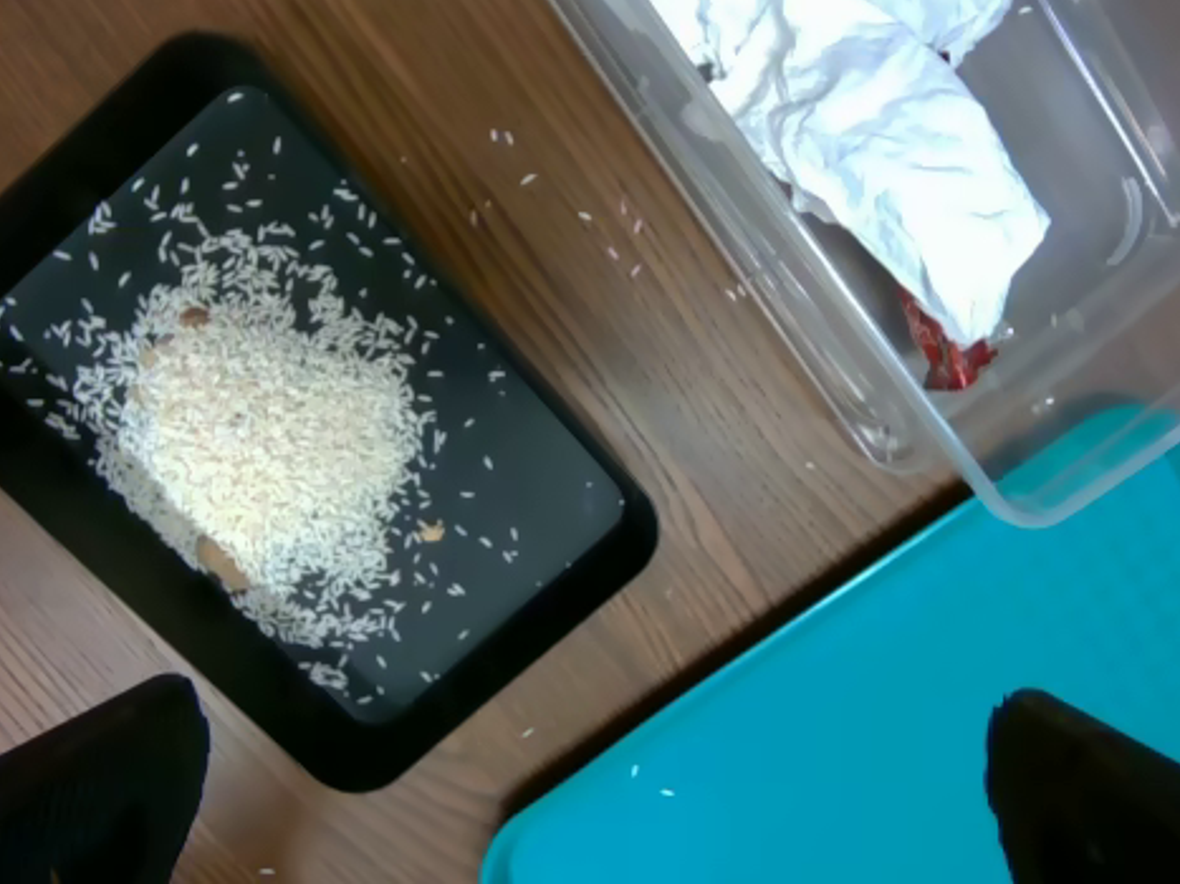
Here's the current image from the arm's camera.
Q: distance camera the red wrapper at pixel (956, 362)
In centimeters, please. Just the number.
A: 33.1
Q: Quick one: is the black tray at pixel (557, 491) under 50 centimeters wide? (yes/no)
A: Yes
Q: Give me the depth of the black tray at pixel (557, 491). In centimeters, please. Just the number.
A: 37.2
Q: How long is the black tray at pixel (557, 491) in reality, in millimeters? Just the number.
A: 284
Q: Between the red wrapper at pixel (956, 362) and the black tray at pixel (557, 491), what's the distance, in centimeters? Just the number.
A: 17.7
